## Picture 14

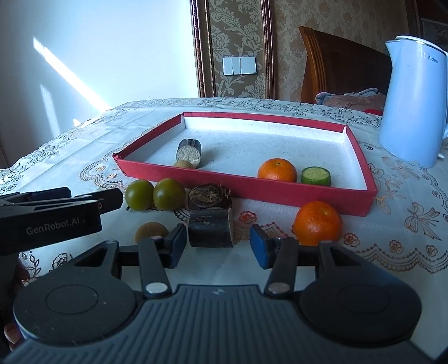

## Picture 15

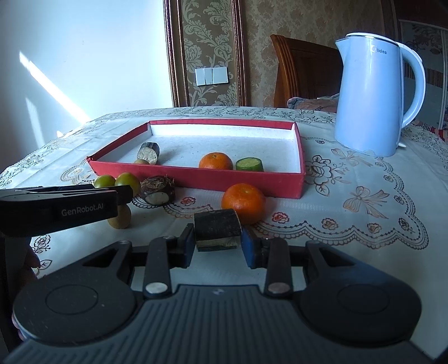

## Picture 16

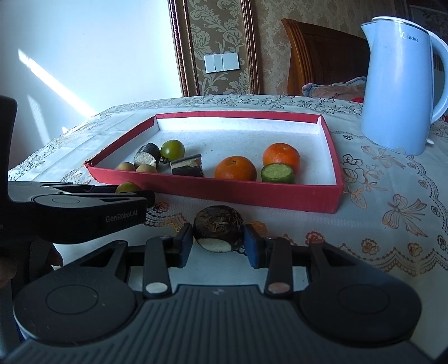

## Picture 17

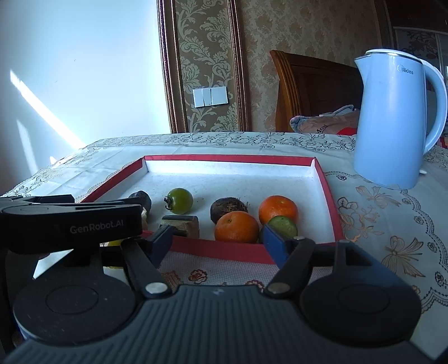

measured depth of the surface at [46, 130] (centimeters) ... 73.7
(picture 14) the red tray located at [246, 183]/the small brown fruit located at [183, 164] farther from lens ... small brown fruit
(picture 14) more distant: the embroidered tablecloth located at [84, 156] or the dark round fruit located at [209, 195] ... embroidered tablecloth
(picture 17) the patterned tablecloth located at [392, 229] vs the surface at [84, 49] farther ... surface at [84, 49]
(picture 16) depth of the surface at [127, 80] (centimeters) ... 84.0
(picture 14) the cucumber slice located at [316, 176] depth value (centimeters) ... 19.6
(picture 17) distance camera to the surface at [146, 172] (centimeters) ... 39.1
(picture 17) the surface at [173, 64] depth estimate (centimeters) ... 82.4
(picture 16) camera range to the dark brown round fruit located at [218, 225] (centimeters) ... 13.7
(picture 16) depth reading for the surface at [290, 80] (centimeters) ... 107.8
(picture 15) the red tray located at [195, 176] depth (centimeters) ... 24.3
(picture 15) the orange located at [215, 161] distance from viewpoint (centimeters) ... 24.8
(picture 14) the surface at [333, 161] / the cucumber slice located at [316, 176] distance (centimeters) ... 9.9
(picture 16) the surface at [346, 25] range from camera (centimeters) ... 105.8
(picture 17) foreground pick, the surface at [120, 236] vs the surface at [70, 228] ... surface at [70, 228]
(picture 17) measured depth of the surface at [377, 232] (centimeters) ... 18.6
